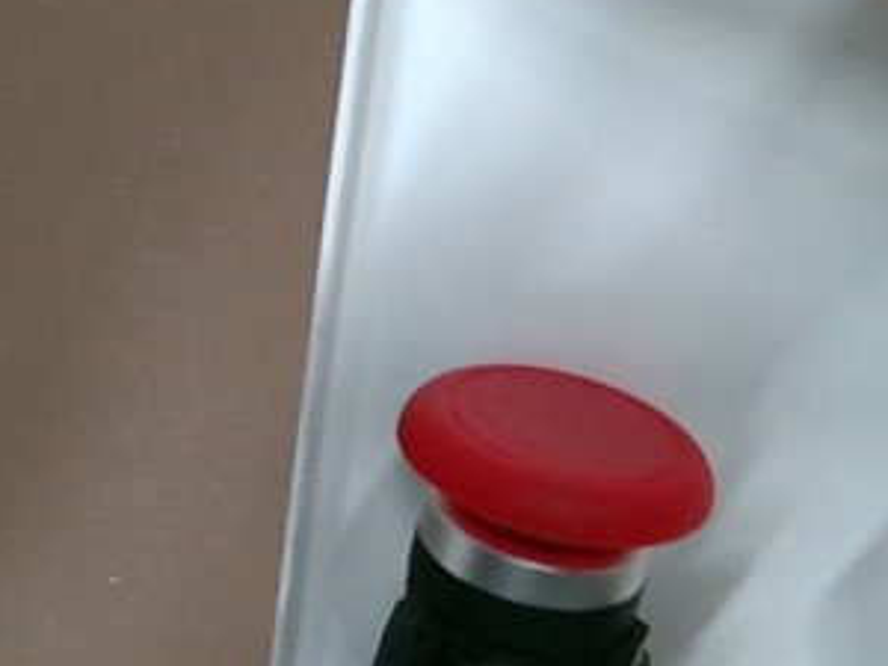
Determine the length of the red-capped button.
1.5 inches
